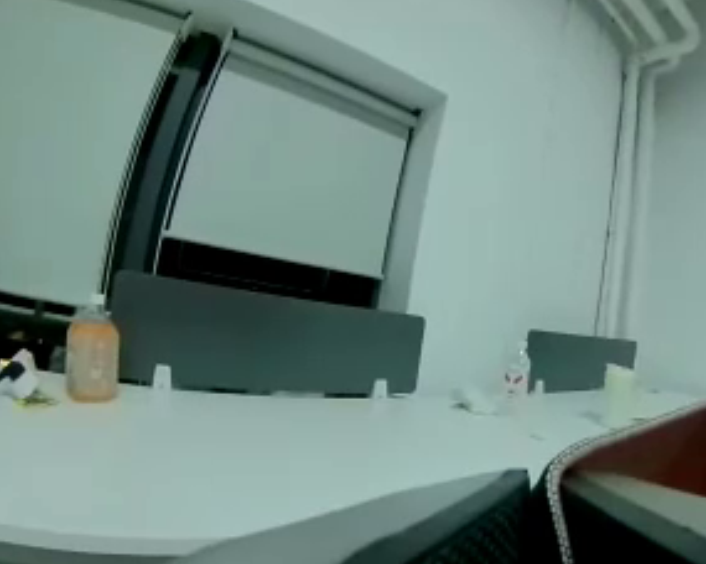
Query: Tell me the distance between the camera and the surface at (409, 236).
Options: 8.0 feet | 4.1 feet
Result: 4.1 feet
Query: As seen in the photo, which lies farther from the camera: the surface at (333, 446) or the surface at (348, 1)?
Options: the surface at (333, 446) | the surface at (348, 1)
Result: the surface at (348, 1)
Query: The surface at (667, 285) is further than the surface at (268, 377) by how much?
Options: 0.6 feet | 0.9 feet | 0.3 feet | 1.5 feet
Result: 1.5 feet
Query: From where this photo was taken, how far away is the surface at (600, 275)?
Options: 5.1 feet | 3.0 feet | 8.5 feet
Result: 5.1 feet
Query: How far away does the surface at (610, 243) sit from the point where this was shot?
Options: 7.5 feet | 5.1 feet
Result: 5.1 feet
